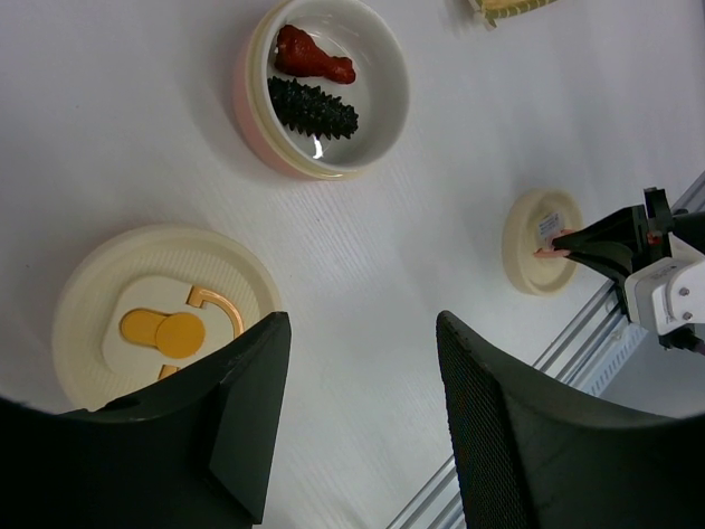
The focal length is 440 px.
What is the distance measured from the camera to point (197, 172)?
28.5 centimetres

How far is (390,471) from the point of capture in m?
0.40

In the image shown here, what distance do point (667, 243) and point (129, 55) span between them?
396 millimetres

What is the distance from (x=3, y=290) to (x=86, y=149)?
9.0cm

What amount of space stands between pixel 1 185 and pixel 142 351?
4.72 inches

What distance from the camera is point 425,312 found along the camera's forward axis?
40.1 centimetres

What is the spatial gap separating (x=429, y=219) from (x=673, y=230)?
192 millimetres

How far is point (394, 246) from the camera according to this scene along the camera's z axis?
375 millimetres

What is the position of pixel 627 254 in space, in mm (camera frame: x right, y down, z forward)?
(226, -8, 354)

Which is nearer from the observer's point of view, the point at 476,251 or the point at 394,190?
the point at 394,190

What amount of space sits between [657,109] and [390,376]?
0.53 metres

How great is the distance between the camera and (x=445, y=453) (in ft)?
1.43

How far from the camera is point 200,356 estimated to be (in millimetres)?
236

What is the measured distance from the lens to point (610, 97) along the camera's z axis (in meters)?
0.52

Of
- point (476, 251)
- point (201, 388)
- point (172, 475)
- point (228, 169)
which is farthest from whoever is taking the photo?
point (476, 251)

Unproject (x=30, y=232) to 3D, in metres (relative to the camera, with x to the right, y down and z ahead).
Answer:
(-0.179, -0.018, 0.242)

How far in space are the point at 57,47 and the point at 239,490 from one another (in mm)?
262

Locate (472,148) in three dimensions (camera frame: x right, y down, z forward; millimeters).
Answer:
(113, -110, 410)

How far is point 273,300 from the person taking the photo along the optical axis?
0.25 metres

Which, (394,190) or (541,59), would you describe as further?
(541,59)

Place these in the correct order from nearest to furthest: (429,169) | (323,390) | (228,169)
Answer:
(228,169) < (323,390) < (429,169)

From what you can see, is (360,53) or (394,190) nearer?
(360,53)

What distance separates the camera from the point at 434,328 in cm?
40.9
